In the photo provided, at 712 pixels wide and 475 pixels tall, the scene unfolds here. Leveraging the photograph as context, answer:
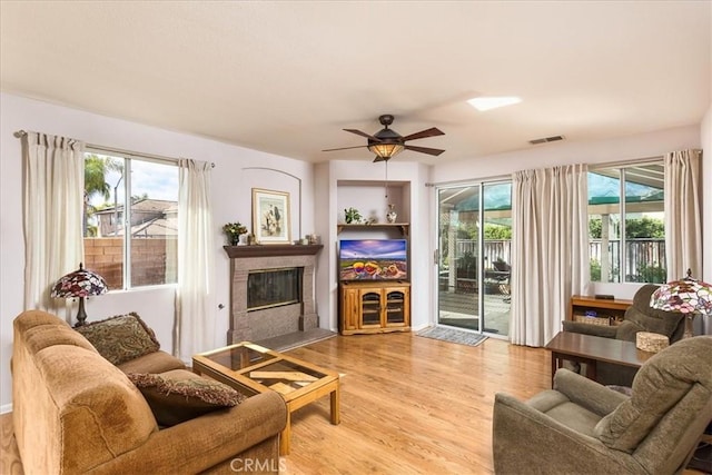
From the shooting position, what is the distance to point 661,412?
4.65ft

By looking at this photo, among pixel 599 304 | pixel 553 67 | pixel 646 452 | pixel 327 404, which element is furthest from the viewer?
pixel 599 304

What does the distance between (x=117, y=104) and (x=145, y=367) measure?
2.30 meters

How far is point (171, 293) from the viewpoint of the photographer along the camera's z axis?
157 inches

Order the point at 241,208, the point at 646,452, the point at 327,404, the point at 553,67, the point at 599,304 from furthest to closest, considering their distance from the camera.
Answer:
the point at 241,208 > the point at 599,304 > the point at 327,404 > the point at 553,67 > the point at 646,452

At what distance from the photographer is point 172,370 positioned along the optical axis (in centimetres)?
270

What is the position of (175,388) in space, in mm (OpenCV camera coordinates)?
(-790, 661, 1525)

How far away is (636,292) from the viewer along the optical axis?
3775 millimetres

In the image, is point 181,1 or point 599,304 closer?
point 181,1

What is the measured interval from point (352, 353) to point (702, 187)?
4.21m

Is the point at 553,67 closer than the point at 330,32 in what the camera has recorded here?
No

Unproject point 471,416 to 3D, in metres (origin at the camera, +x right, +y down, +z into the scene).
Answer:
(0.94, 1.46, 2.84)

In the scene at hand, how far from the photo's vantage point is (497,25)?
77.2 inches

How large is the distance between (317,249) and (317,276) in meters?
0.44

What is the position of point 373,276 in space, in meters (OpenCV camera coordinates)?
(0.27, 0.61, 5.51)

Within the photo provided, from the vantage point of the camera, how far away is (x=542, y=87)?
2781 millimetres

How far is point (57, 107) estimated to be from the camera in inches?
125

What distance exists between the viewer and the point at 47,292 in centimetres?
305

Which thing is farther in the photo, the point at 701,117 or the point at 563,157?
the point at 563,157

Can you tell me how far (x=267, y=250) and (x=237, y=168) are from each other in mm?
1185

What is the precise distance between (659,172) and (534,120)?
182 centimetres

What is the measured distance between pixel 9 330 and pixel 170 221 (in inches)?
65.4

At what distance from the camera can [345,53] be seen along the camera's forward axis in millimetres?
2270
